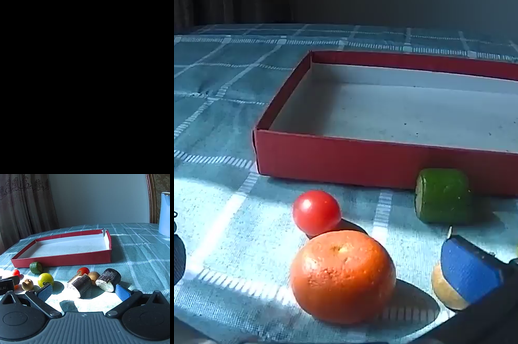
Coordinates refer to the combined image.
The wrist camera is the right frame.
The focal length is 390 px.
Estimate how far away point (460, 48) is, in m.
0.548
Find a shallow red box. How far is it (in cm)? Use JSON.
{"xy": [460, 162], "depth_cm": 22.2}
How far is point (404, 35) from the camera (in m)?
0.607
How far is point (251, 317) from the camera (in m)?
0.161
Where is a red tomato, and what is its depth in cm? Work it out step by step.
Pixel: (317, 212)
Edge pixels: (293, 220), (338, 203)
Size in pixels = sqrt((338 - 293)^2 + (220 - 203)^2) = 48 px
Actual size ≈ 2.6 cm
Distance from the camera = focal length * actual size / size in pixels = 390 * 2.6 / 48 = 21.1 cm
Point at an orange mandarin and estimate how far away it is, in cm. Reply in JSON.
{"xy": [342, 277], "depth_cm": 14.9}
